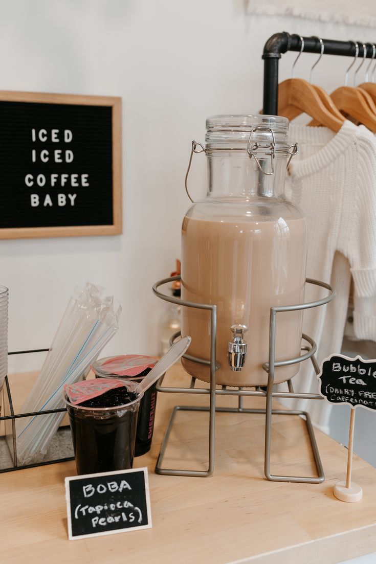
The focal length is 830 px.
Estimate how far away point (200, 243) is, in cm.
101.3
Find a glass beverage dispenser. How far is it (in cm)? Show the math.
Position in the image: (244, 252)
Edge pixels: (240, 386), (249, 115)
Apparent size = sqrt((249 - 240)^2 + (386 - 115)^2) = 271 px
Physical size ≈ 33.3 cm
Distance from the camera = focal length * physical size / apparent size = 830 * 33.3 / 271 = 102.0 cm
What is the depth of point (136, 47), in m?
1.356
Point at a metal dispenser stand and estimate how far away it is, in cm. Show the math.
Position in the image: (244, 392)
Edge pixels: (208, 475), (307, 279)
Apparent size = sqrt((307 - 208)^2 + (475 - 279)^2) = 220 px
Physical size ≈ 27.3 cm
Distance from the camera = focal length * physical size / apparent size = 830 * 27.3 / 220 = 103.0 cm
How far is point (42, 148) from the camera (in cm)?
131.8
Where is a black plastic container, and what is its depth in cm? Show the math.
Position in the image: (143, 407)
Edge pixels: (114, 357), (150, 448)
Apparent size = sqrt((150 - 114)^2 + (448 - 357)^2) = 98 px
Physical size ≈ 12.9 cm
Distance from the camera = focal length * physical size / apparent size = 830 * 12.9 / 98 = 109.3 cm
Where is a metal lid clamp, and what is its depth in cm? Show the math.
Position in the image: (248, 149)
Edge pixels: (189, 164), (297, 143)
Apparent size = sqrt((297 - 189)^2 + (164 - 143)^2) = 110 px
Physical size ≈ 13.9 cm
Distance from the camera = focal length * physical size / apparent size = 830 * 13.9 / 110 = 104.9 cm
